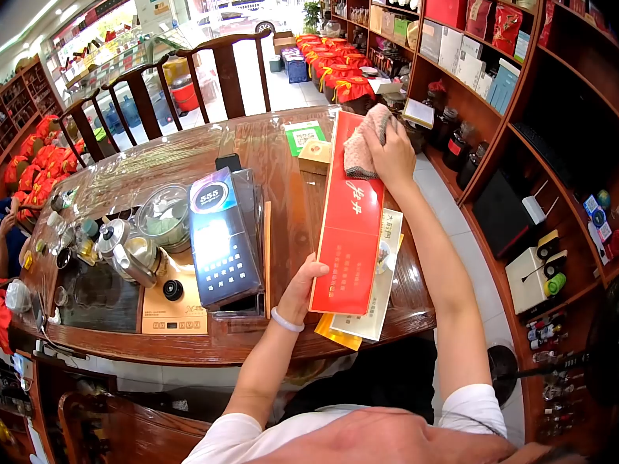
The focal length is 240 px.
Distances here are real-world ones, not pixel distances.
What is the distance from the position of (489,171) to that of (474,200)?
0.270 meters

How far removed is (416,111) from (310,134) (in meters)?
1.065

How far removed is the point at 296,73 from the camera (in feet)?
7.175

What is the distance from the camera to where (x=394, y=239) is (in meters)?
0.462

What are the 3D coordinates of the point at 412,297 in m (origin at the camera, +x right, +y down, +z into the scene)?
(0.218, 0.140, 0.466)

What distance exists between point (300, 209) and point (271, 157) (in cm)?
21.4

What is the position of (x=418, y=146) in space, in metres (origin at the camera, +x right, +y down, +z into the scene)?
(0.800, -0.620, 1.558)

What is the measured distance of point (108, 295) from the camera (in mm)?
508

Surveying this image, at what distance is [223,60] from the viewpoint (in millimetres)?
932

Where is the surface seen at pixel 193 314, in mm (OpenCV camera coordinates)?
(-263, 189, 478)

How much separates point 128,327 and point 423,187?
197.6cm

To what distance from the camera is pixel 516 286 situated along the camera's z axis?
0.937 m

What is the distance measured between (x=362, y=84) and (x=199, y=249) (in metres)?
1.729

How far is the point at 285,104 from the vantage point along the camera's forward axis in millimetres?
2016

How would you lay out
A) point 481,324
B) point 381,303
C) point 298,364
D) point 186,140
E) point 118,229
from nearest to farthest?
1. point 481,324
2. point 381,303
3. point 118,229
4. point 186,140
5. point 298,364

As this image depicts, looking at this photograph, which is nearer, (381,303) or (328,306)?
(328,306)

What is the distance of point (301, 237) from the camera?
0.545 meters

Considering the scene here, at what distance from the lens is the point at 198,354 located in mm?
409

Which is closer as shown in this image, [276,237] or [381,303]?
[381,303]

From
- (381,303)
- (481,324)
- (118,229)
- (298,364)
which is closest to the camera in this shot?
(481,324)

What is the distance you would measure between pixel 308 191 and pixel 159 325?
1.657 feet

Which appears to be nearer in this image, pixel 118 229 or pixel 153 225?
pixel 118 229

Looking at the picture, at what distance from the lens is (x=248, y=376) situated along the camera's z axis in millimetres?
349
